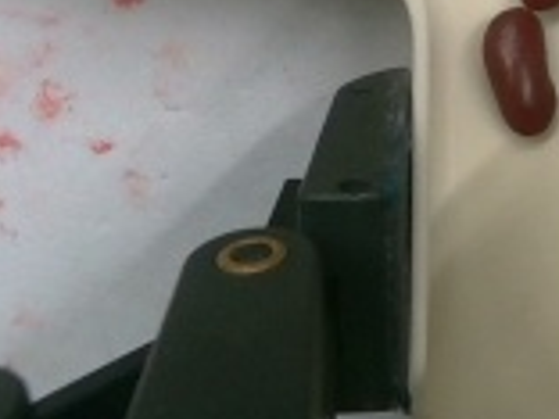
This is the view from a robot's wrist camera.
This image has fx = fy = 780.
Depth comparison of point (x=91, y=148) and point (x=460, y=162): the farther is point (x=91, y=148).
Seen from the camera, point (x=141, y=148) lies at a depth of 4.5 inches.
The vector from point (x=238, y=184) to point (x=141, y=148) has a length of 0.6 inches.
